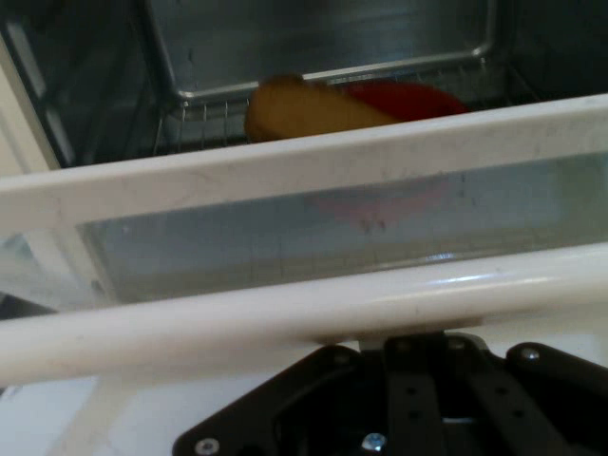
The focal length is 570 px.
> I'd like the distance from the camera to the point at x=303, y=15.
570 millimetres
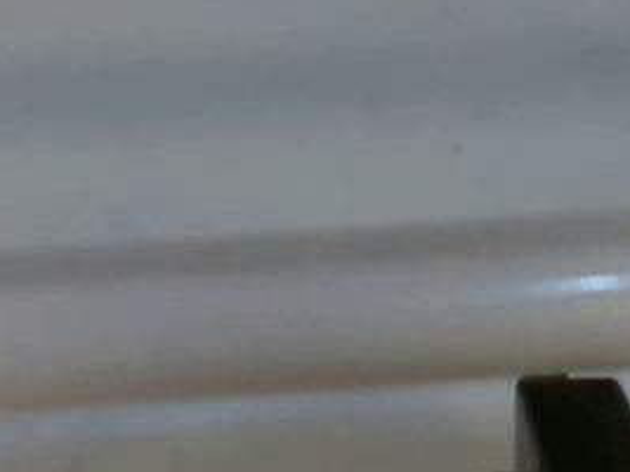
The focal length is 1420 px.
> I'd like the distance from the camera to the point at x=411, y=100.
334 millimetres
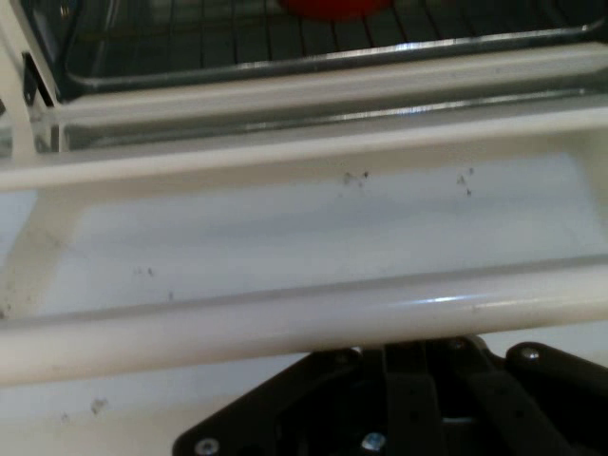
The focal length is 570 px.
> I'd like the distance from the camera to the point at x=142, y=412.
286 millimetres
